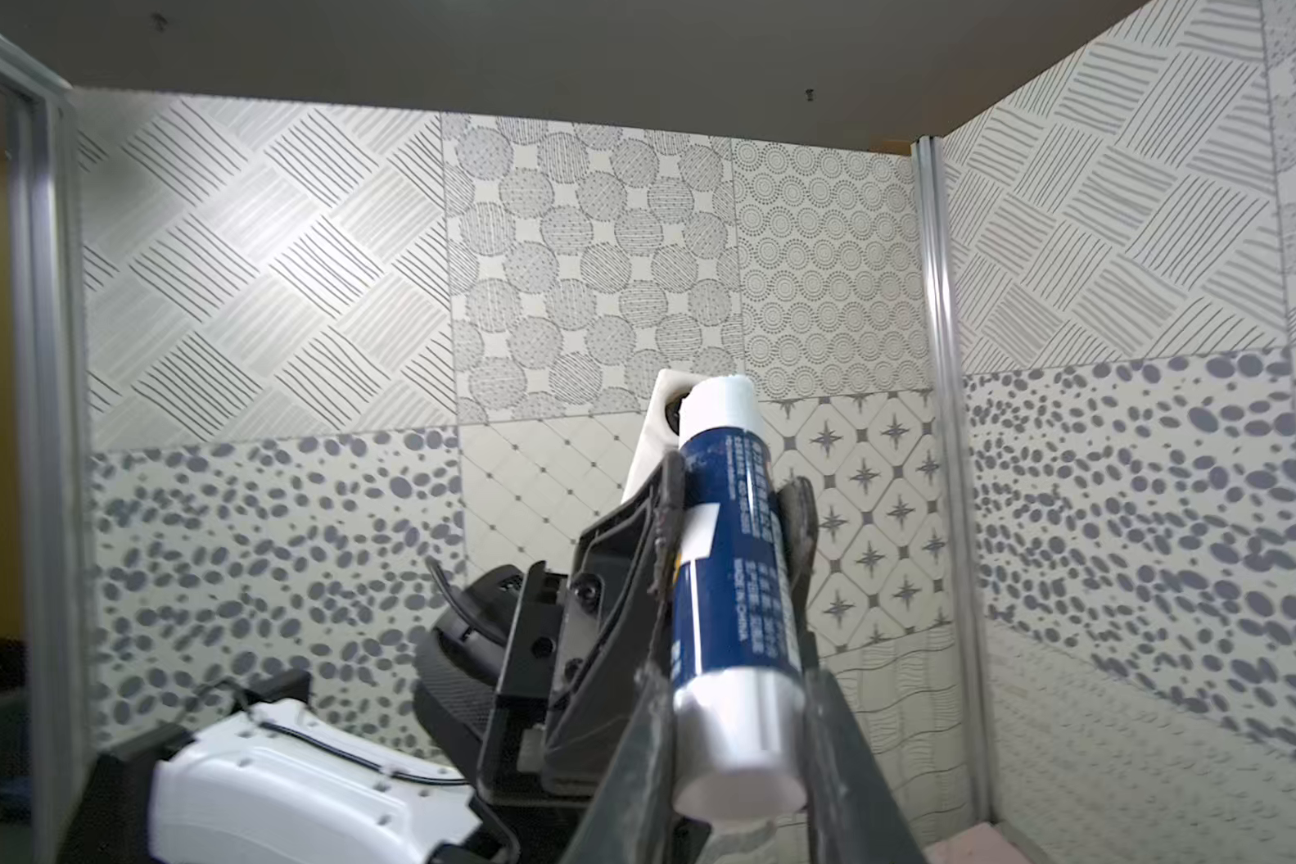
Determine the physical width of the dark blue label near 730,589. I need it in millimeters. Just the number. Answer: 21
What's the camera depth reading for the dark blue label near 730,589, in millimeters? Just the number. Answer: 105
